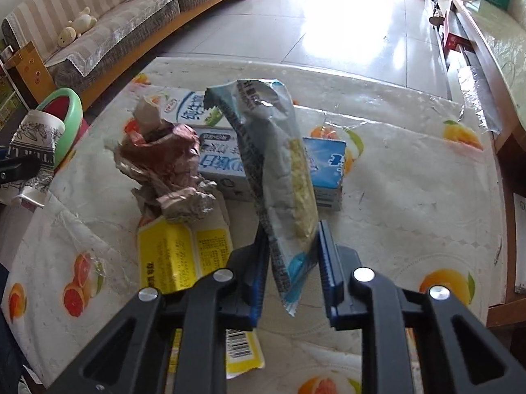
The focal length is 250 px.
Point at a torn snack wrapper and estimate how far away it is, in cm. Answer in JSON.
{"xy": [273, 170], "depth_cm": 9.3}
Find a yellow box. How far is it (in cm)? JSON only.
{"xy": [181, 251], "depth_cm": 14.2}
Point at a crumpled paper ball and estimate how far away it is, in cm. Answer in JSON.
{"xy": [165, 162], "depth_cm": 15.4}
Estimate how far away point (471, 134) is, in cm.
24.2
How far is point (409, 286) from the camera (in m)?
0.159
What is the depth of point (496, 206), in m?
0.186
